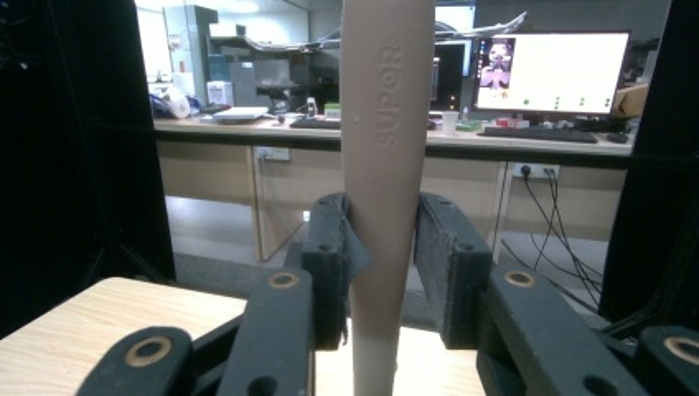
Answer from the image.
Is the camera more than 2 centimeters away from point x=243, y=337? Yes
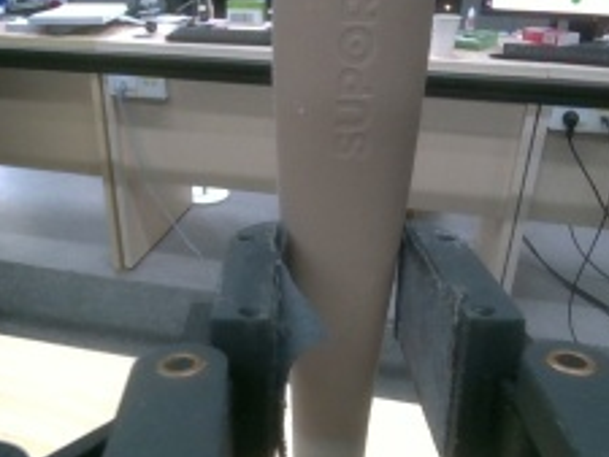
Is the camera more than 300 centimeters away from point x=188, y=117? No
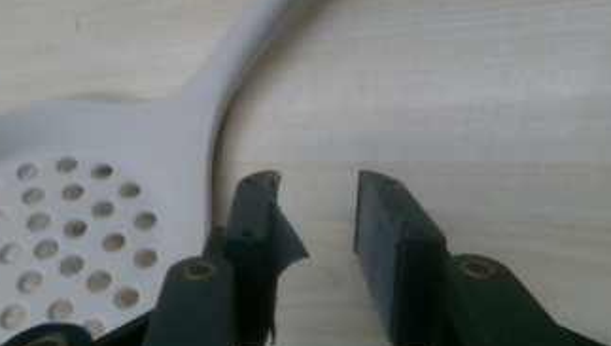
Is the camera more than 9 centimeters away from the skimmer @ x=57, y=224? Yes
